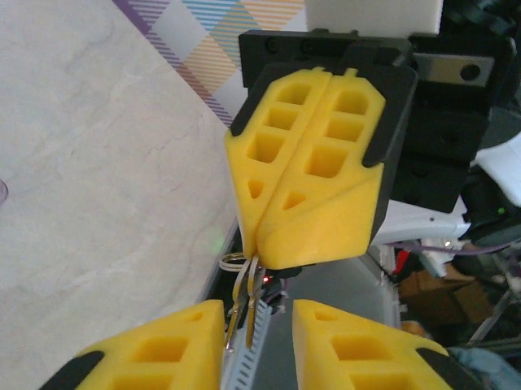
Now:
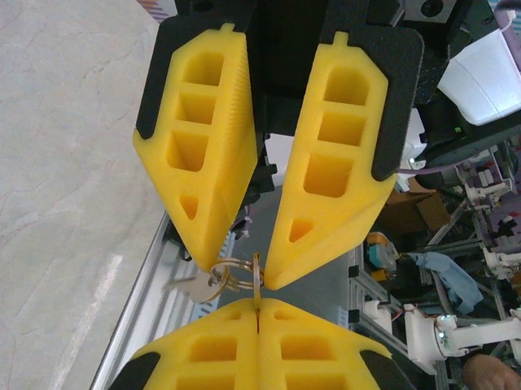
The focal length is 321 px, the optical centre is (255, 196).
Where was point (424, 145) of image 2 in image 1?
[468, 224]
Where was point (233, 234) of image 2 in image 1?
[269, 308]
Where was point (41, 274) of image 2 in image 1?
[90, 332]
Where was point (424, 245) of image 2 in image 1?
[466, 340]
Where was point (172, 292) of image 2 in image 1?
hidden
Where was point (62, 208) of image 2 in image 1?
[117, 268]
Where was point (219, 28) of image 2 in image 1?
moved
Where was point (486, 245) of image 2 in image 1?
out of view
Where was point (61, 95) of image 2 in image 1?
[128, 167]
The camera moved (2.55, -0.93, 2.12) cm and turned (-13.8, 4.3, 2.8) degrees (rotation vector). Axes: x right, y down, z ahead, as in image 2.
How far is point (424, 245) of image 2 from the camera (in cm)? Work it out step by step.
In image 1: (466, 340)
Lens distortion: small
Without the rotation = (466, 340) rotated by (13.8, -4.3, -2.8) degrees = (425, 242)
Parallax in y = 242 − 245 = -3 px, too small to triangulate
Estimated depth ≈ 331.6 cm
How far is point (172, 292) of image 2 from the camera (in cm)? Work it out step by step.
In image 1: hidden, so can't triangulate
Estimated depth ≈ 42.0 cm
